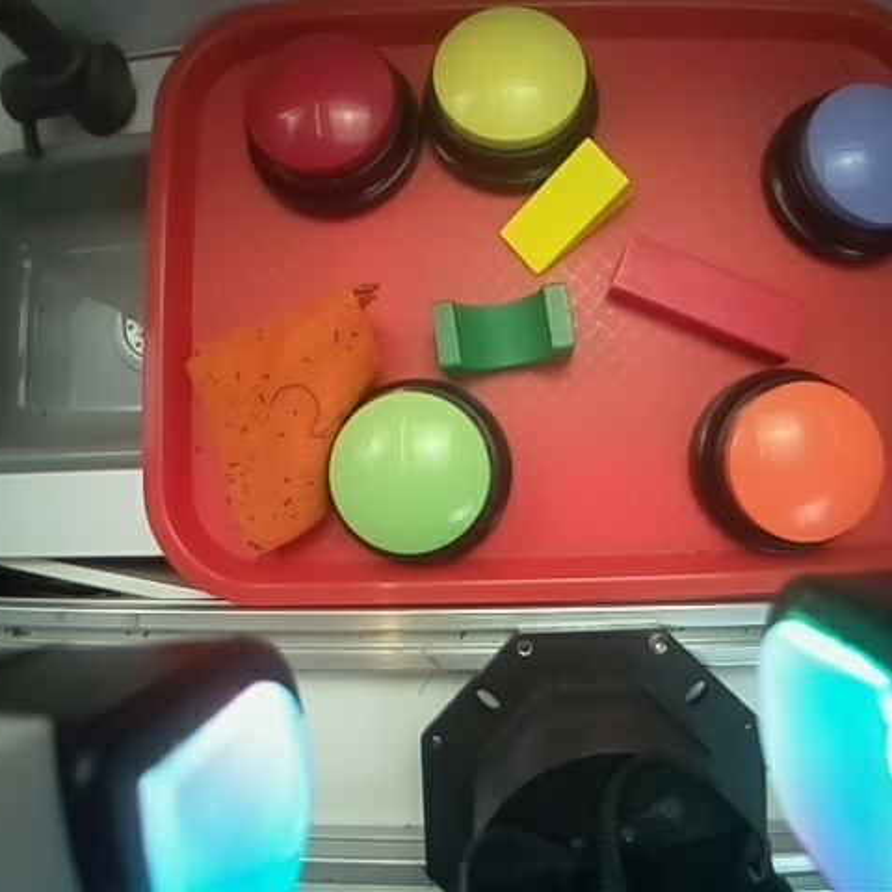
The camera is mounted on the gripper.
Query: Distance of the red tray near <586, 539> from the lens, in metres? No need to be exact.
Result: ~0.30 metres
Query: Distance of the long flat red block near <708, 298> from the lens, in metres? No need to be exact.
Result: ~0.28 metres
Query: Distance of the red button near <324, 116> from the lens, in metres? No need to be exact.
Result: ~0.27 metres
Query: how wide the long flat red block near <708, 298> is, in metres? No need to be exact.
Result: ~0.03 metres
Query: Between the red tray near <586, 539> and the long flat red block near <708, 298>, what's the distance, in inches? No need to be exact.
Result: ~5 inches
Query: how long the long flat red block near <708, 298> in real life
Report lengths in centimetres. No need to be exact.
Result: ~9 centimetres
